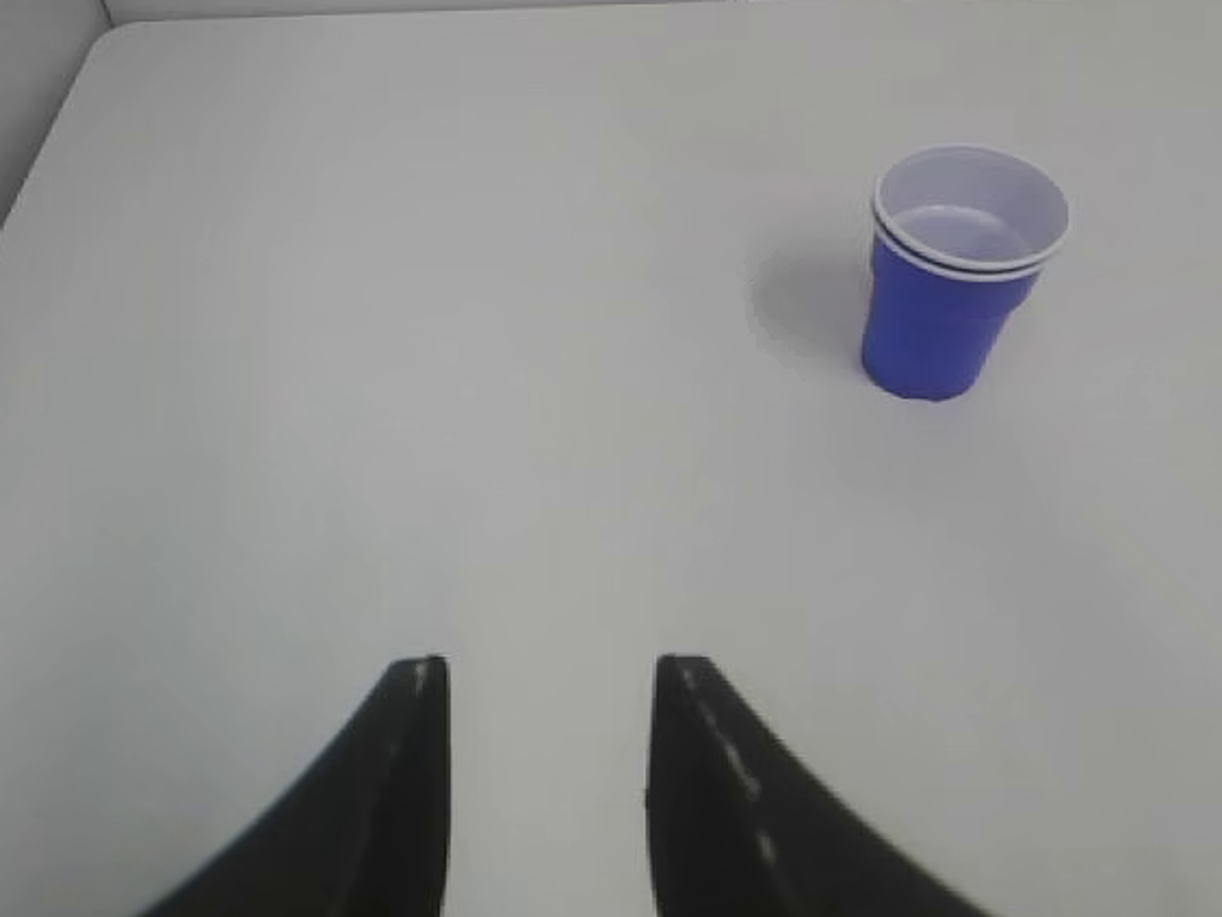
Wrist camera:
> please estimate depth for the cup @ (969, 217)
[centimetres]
44.2
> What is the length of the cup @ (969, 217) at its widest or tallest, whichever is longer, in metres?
0.100
